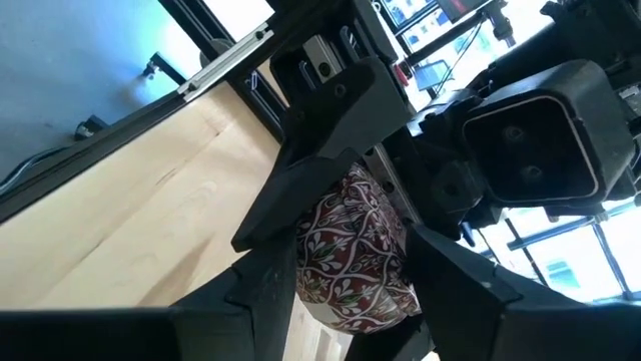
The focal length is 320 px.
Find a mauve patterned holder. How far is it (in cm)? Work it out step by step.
Position in the image: (357, 296)
Edge pixels: (336, 184), (364, 332)
Apparent size = √((364 − 336)² + (332 − 184)²) = 151 px
Real size ≈ 4.7 cm
Depth = focal length × real size / apparent size = 320 × 4.7 / 151 = 10.0 cm
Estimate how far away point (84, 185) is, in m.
0.256
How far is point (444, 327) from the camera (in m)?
0.080
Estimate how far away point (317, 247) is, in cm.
9.8
